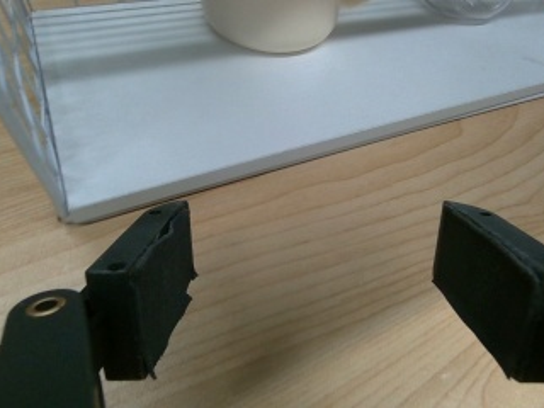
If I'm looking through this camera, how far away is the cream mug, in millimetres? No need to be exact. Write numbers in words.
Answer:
One hundred ninety-nine millimetres
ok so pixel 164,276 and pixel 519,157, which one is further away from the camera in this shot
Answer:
Pixel 519,157
